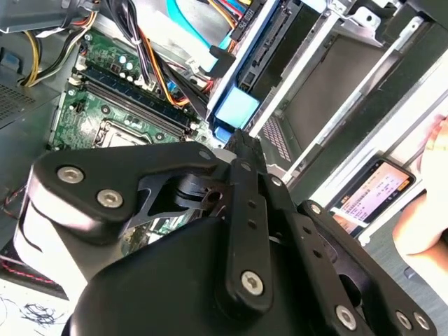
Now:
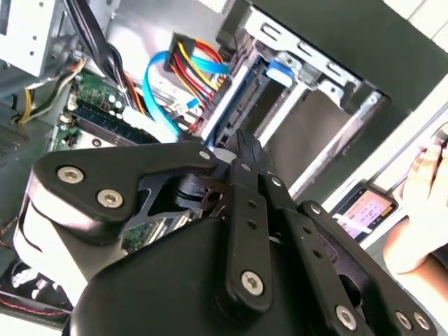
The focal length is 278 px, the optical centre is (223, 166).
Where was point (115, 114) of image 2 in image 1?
[126, 76]
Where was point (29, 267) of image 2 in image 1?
hidden
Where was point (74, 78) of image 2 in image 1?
[83, 37]
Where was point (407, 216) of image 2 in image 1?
[424, 190]
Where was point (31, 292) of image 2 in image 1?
hidden
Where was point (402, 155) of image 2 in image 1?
[421, 125]
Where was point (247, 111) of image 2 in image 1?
[274, 46]
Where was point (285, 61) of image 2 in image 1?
out of view
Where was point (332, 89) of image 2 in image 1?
[369, 18]
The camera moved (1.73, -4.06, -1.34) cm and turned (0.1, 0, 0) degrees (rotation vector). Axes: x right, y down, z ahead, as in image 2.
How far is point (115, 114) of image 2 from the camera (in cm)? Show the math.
In image 1: (126, 76)
Lens distortion: small
Corrected for the turn = (126, 76) rotated by (-0.1, 0, 0) degrees = (126, 77)
Disparity in y = 77 - 114 = -37 px
Pixels from centre = 77 - 166 = -89 px
Depth = (focal length · move down - pixels from centre · move ahead) / disparity = (278 · (-4.06) - (-89) · (-1.34)) / (-37) = (-1128.68 - 119.26) / (-37) = -1247.94 / (-37) = 33.7 cm
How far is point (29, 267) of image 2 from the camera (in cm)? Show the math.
In image 1: hidden, so can't triangulate
Depth by eye ≈ 34.6 cm
